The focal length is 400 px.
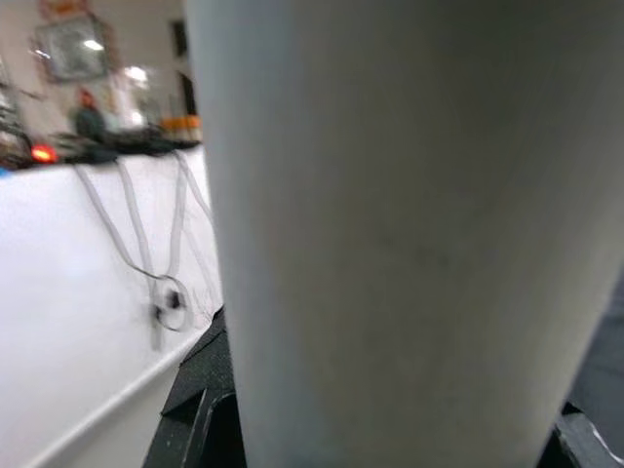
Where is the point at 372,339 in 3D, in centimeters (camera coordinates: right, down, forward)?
(0.8, 1.4, 5.0)

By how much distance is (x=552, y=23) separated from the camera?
0.122 feet

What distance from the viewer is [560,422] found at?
2.48 inches

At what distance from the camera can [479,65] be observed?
1.49 inches

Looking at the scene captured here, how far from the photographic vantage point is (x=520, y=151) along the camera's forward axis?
4.1 cm

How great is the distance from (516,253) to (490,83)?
0.019 metres

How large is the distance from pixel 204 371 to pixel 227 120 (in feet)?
0.148

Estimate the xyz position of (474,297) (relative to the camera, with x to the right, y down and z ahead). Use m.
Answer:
(0.019, 0.008, 0.047)

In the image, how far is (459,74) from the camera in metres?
0.038

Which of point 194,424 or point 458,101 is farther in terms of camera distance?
point 194,424

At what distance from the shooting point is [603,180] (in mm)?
44

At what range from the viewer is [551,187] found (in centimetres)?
4.3

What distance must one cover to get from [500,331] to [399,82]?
0.107ft

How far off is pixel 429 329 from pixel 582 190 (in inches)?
0.92

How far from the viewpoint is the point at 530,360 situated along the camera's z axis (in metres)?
0.052

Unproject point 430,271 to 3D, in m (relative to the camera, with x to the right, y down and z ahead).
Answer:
(0.014, 0.005, 0.045)

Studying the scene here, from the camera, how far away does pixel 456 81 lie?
0.038 meters

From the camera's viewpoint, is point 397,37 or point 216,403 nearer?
point 397,37

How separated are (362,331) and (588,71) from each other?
3.7cm
